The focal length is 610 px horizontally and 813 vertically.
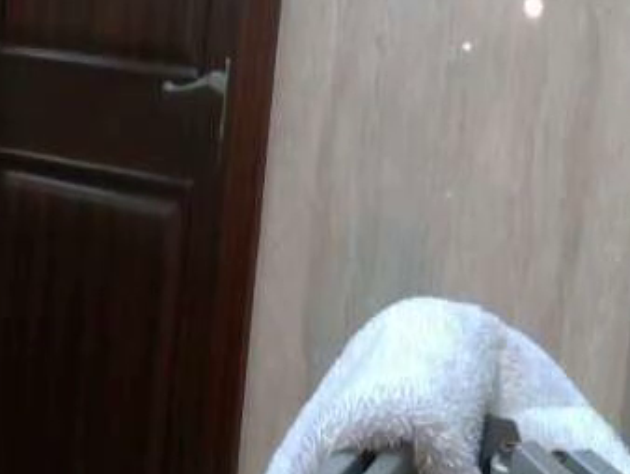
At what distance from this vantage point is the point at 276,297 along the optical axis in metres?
0.88

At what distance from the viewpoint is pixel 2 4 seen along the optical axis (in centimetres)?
123.0

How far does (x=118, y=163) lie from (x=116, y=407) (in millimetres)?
316

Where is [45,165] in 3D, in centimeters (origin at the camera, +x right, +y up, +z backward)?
(-46.8, 9.6, -118.8)

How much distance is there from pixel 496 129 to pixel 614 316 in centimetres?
22.8

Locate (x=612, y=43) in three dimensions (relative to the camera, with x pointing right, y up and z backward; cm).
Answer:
(36.6, 17.9, -69.8)

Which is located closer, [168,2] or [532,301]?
[532,301]

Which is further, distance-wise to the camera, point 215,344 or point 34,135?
point 34,135

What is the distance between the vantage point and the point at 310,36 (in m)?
0.87

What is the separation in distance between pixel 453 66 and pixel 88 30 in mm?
688

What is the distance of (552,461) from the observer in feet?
0.48

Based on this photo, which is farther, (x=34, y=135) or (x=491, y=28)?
(x=34, y=135)

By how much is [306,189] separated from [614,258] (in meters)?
0.42

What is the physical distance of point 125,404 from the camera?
111.7 cm

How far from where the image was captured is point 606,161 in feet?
2.29

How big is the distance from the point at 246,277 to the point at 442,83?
1.112 feet

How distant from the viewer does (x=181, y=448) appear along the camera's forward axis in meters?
1.07

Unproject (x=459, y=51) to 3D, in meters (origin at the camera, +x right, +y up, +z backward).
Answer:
(0.191, 0.183, -0.779)

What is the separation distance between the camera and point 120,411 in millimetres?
1122

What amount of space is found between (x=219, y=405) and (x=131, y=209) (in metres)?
0.35

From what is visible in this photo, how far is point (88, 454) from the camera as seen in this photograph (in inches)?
45.28
